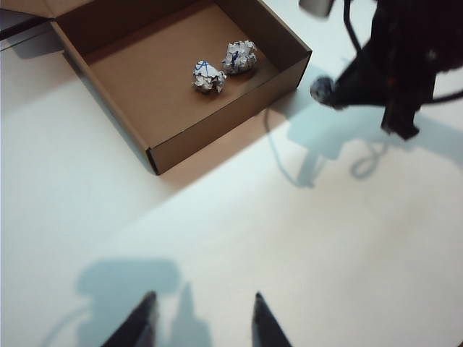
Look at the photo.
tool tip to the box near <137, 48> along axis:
368 mm
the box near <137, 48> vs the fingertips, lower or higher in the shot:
Higher
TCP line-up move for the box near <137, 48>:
Left by 118 mm and up by 18 mm
